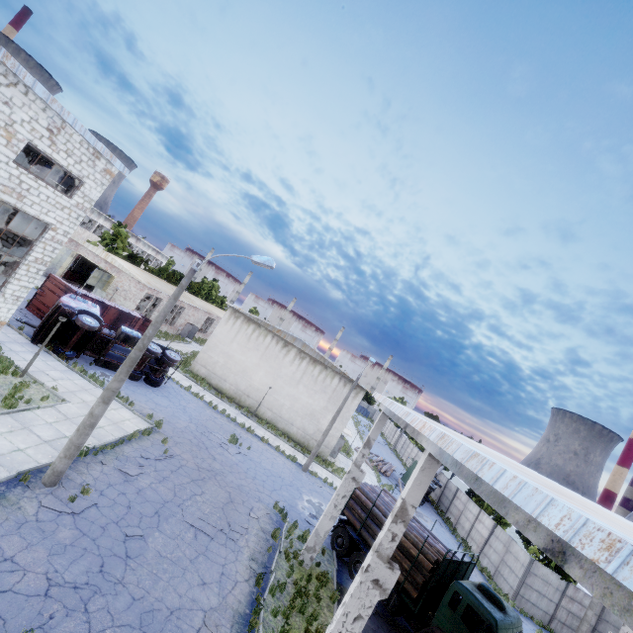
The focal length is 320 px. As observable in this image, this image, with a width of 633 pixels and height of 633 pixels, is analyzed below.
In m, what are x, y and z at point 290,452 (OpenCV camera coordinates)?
(-2.27, 11.77, 27.39)

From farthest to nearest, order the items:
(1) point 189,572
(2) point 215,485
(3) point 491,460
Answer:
(2) point 215,485 > (1) point 189,572 > (3) point 491,460

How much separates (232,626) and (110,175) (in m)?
19.6

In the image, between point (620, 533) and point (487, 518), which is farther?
point (487, 518)

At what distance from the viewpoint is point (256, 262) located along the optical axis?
11.2 metres

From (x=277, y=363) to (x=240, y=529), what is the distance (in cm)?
1860

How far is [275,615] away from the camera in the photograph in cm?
1073

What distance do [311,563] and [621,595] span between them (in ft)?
48.0

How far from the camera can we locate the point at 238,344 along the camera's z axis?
32.4m

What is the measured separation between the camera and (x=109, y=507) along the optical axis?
11016 millimetres

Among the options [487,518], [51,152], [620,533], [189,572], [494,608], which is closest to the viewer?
[620,533]

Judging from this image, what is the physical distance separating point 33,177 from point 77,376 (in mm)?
10785

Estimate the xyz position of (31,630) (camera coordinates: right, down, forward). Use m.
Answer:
(-6.17, 6.79, 6.84)

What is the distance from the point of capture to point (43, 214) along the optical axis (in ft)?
47.0

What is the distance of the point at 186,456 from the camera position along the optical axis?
17062 mm

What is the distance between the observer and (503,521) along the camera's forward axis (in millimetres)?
32688

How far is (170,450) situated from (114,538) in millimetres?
6795

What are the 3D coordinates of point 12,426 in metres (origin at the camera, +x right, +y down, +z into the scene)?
(-11.45, 4.15, 11.91)

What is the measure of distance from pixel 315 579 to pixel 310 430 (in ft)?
56.0

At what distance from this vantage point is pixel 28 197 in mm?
13445

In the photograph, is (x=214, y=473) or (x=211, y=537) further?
(x=214, y=473)

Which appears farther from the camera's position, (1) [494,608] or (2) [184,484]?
(2) [184,484]

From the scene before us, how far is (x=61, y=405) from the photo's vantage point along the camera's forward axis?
48.5ft
